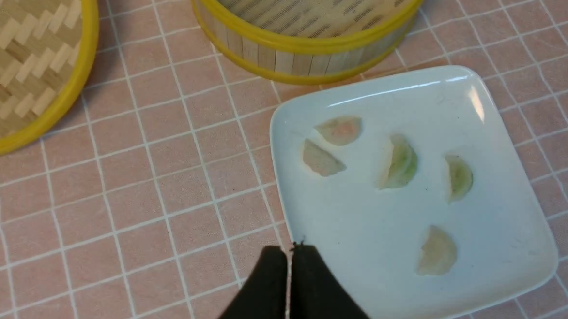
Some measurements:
Q: The spot at (41, 170) is how far from the camera?
a) 62.1 cm b) 92.8 cm c) 41.6 cm
A: c
Q: Is distance camera to the spot at (304, 232) smaller than 31 cm?
a) No b) Yes
A: a
Q: depth from camera for the spot at (332, 58)
a) 68.6 cm b) 42.6 cm
A: b
Q: What's the 3D distance the spot at (255, 227) to the spot at (304, 232)?
a) 10.1 cm b) 1.0 cm c) 2.1 cm d) 4.7 cm
A: d
